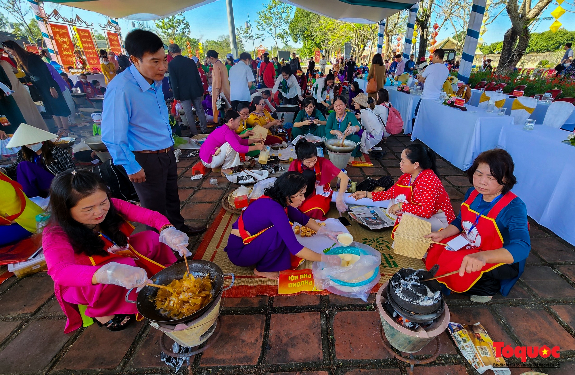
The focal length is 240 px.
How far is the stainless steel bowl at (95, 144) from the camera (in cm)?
382.8
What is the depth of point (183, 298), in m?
1.50
